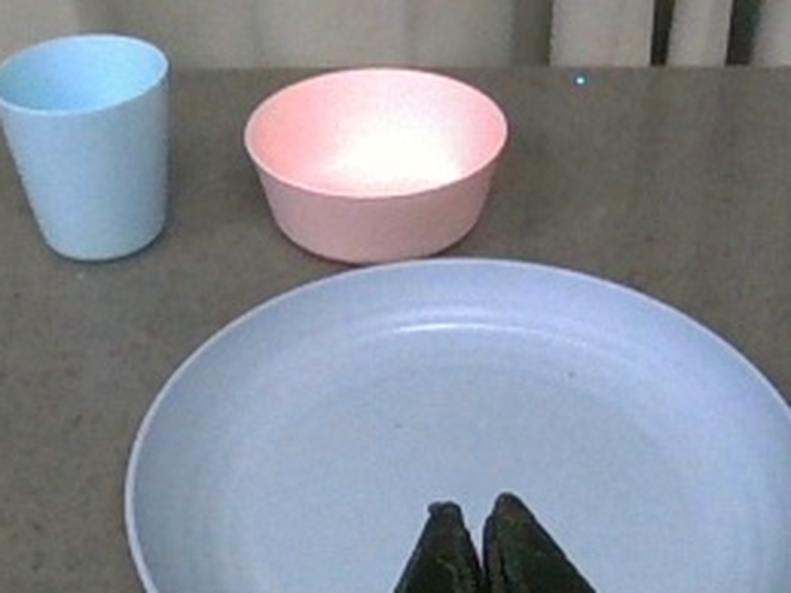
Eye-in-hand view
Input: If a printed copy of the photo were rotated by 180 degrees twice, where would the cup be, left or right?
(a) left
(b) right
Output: a
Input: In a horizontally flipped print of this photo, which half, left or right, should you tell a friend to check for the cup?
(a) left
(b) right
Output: b
